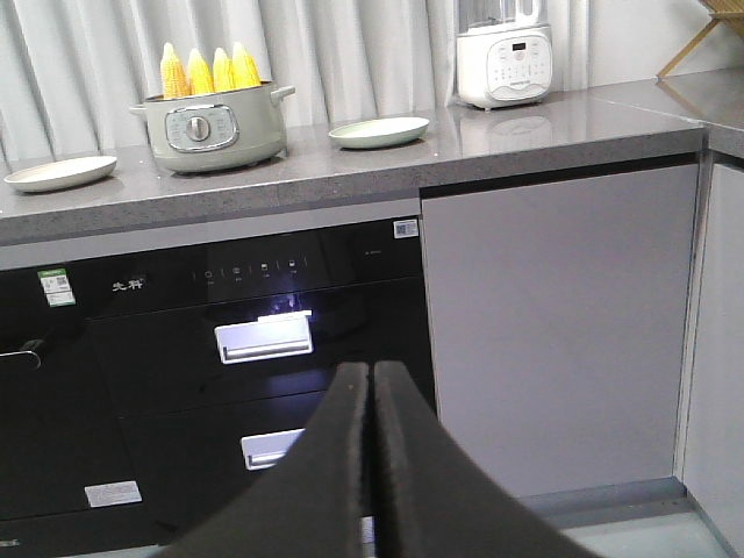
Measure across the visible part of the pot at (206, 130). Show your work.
True span: about 23.5 cm
Edges: (150, 137), (283, 121)
Span in pixels = sqrt((283 - 150)^2 + (137 - 121)^2) = 134 px
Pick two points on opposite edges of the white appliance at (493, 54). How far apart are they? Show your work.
True span: about 21.5 cm
Edges: (457, 54), (551, 54)
Span in pixels = 551 - 457 = 94 px
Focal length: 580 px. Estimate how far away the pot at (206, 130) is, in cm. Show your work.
Depth = focal length * true span / span in pixels = 580 * 23.5 / 134 = 101.7 cm
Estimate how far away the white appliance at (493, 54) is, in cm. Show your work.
Depth = focal length * true span / span in pixels = 580 * 21.5 / 94 = 132.7 cm
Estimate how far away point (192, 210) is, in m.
0.929
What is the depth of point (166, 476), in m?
1.139
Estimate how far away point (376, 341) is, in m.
1.052
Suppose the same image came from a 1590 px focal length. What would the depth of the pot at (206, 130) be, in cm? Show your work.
Depth = focal length * true span / span in pixels = 1590 * 23.5 / 134 = 278.8 cm
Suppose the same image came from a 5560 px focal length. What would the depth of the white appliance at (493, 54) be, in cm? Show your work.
Depth = focal length * true span / span in pixels = 5560 * 21.5 / 94 = 1271.7 cm
